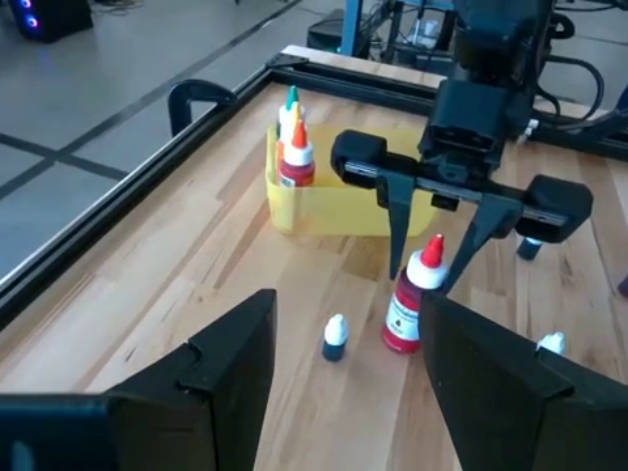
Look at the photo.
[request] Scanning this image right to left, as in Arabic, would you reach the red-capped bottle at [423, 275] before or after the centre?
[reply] before
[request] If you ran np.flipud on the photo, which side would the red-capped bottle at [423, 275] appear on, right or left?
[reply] right
